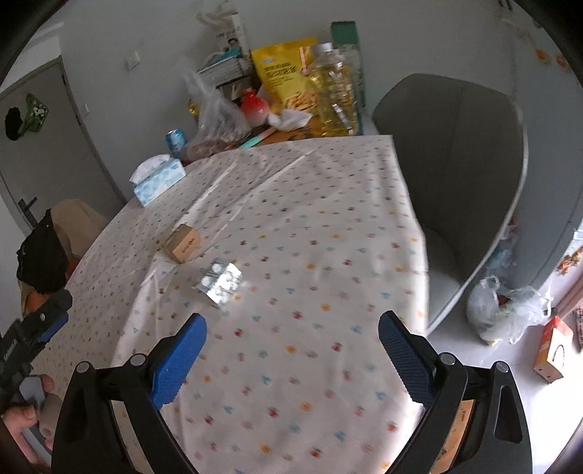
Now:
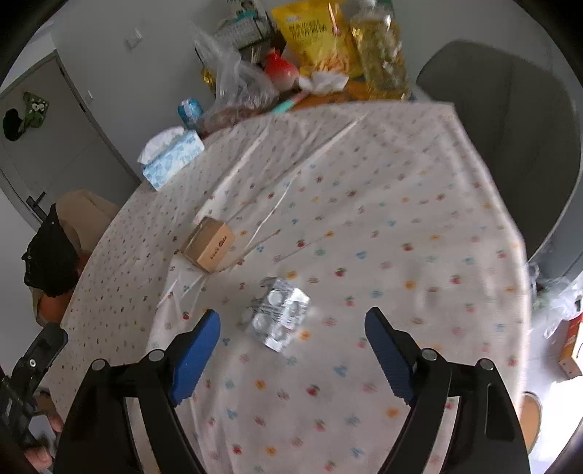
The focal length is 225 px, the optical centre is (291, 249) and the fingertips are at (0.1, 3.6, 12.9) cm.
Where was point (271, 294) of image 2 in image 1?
[215, 266]
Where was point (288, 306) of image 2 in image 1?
[224, 274]
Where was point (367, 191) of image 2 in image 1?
[296, 207]
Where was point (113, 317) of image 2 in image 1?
[103, 300]
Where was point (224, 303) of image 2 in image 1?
[188, 280]
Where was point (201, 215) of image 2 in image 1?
[178, 224]
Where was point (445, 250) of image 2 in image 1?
[344, 244]
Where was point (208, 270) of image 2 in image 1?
[180, 261]
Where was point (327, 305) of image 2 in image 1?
[253, 279]
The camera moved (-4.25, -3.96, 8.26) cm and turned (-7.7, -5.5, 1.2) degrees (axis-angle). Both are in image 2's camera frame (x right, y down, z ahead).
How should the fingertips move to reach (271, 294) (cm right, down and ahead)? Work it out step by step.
Match in image 1: (215, 266)
Lens distortion: small
With the camera's turn undone = (215, 266) rotated by (7.7, 5.5, -1.2) degrees = (239, 237)
Parallax in y = 237 - 294 = -57 px
Pixels from centre = 237 - 249 = -12 px
Depth = (focal length · move down - pixels from centre · move ahead) / parallax = (225 · (-3.96) - (-12) · 8.26) / (-57) = (-891 - (-99.12)) / (-57) = -791.88 / (-57) = 13.9 cm
Right of the camera = (x - centre x) · depth / focal length = (271 - 291) · 13.9 / 225 = -1.2 cm
Down from the camera = (y - centre y) · depth / focal length = (294 - 249) · 13.9 / 225 = 2.8 cm
Offset = (right, down, depth) - fingertips = (-1.2, 2.8, 13.9) - (0.1, 3.6, 12.9) = (-1.3, -0.8, 1.0) cm
Between the fingers? maybe
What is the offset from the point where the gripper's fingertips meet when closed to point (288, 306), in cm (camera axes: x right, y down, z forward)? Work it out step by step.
Match in image 1: (224, 274)
Lens distortion: small
With the camera's turn undone = (224, 274) rotated by (7.7, 5.5, -1.2) degrees = (247, 245)
Parallax in y = 245 - 306 = -61 px
Pixels from centre = 245 - 249 = -4 px
Depth = (focal length · move down - pixels from centre · move ahead) / parallax = (225 · (-3.96) - (-4) · 8.26) / (-61) = (-891 - (-33.04)) / (-61) = -857.96 / (-61) = 14.1 cm
Right of the camera = (x - centre x) · depth / focal length = (288 - 291) · 14.1 / 225 = -0.2 cm
Down from the camera = (y - centre y) · depth / focal length = (306 - 249) · 14.1 / 225 = 3.6 cm
Offset = (right, down, depth) - fingertips = (-0.2, 3.6, 14.1) - (0.1, 3.6, 12.9) = (-0.3, 0.0, 1.2) cm
Between the fingers? maybe
